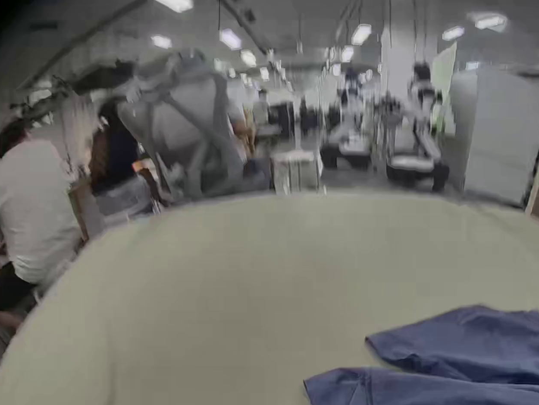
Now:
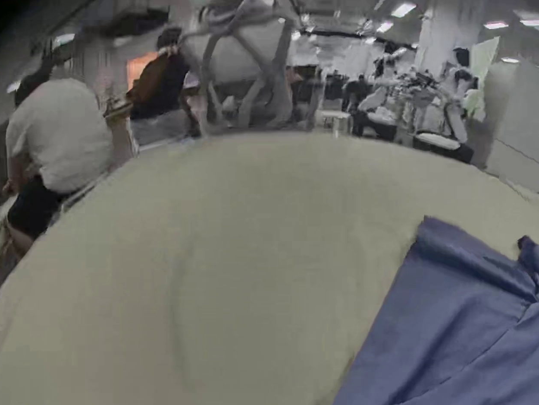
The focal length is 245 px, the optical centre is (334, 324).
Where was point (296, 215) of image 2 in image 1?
[197, 361]
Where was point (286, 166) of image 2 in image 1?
[210, 264]
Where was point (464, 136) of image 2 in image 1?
[437, 154]
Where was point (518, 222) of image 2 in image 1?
[498, 274]
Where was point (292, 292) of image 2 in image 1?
out of view
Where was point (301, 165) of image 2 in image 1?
[226, 259]
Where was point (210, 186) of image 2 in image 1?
[133, 307]
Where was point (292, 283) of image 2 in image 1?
out of view
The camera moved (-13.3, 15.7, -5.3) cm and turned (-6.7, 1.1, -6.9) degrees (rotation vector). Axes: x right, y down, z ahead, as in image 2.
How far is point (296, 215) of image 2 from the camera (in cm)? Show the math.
In image 1: (197, 361)
Lens distortion: too large to triangulate
Estimated depth ≈ 34.8 cm
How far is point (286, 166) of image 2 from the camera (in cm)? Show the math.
In image 1: (210, 264)
Lens distortion: too large to triangulate
Estimated depth ≈ 48.5 cm
